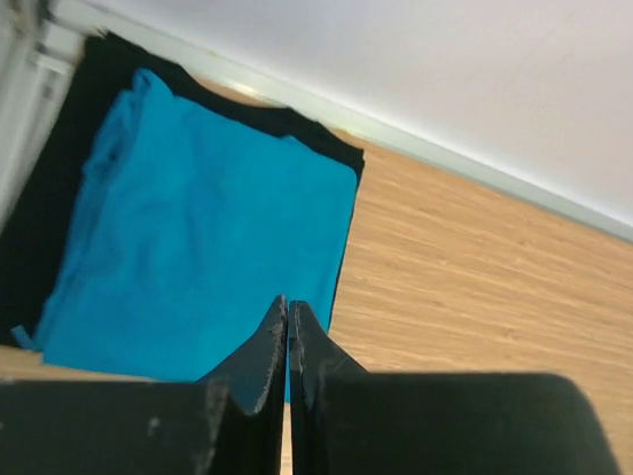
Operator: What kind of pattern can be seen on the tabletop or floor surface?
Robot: It has a light brown wood-grain pattern with fine streaks.
Operator: Guess how far the spot at pixel (141, 31) is from the lens. Answer in cm. Digits only.
Robot: 39.9
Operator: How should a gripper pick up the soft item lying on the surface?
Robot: Pinch a fold or edge of the fabric gently and lift it slowly so it doesn't bunch up or slip.
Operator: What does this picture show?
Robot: A blue-teal cloth lies on top of a black one on a wood-look surface beside a white panel, with dark gripper fingers in the foreground.
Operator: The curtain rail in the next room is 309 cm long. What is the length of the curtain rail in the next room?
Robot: 309 cm
